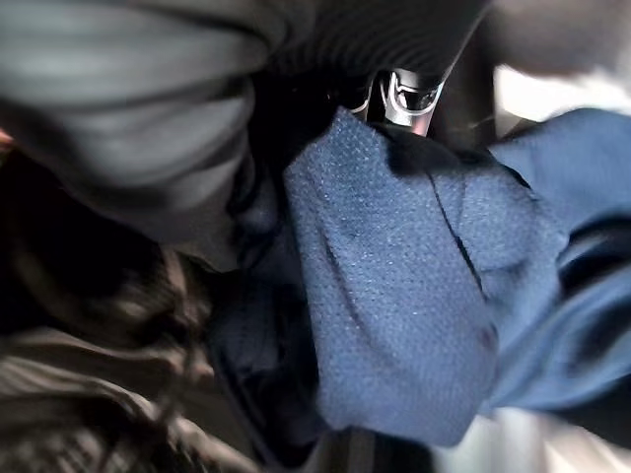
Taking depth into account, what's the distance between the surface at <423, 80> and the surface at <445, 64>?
0.014 m
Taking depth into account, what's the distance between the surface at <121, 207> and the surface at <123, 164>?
0.016 m
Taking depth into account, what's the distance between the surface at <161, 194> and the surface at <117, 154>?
0.013 m
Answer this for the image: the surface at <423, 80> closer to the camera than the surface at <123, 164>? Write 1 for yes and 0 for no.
0
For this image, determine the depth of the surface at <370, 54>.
0.070 m
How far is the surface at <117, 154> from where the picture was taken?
0.059 m
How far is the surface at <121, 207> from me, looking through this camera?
0.073 m
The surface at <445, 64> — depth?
0.074 m
